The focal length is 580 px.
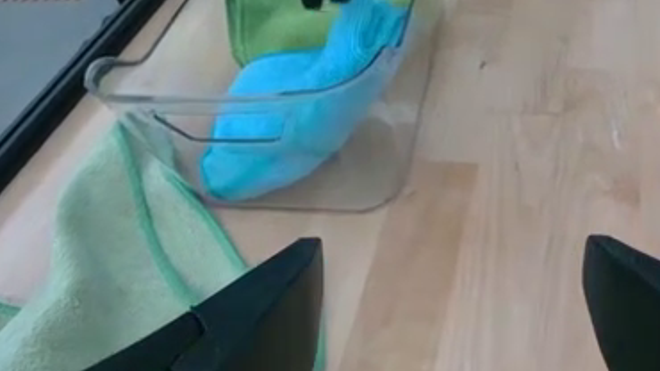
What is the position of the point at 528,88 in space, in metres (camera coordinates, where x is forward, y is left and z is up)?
(0.373, -0.134, 0.065)

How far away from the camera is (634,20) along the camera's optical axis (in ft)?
1.264

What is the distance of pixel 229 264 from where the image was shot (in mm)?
342

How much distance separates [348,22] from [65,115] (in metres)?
0.280

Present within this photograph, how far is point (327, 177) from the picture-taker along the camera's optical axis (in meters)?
0.369

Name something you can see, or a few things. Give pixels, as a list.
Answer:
- tray (391,107)

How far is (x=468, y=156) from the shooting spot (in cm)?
35.1

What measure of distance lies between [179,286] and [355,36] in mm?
170

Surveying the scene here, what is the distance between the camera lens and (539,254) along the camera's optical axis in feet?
0.966

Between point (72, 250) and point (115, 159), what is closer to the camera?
point (72, 250)

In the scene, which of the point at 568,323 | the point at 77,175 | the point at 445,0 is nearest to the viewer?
the point at 568,323

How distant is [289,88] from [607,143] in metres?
0.195

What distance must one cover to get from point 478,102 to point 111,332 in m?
0.256

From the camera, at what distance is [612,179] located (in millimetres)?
309

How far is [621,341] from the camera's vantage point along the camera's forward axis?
0.087 meters

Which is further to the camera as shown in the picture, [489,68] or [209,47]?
[209,47]

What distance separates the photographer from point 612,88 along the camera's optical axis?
351mm

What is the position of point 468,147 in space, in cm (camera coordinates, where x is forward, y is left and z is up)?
(35.5, -8.7, 2.4)
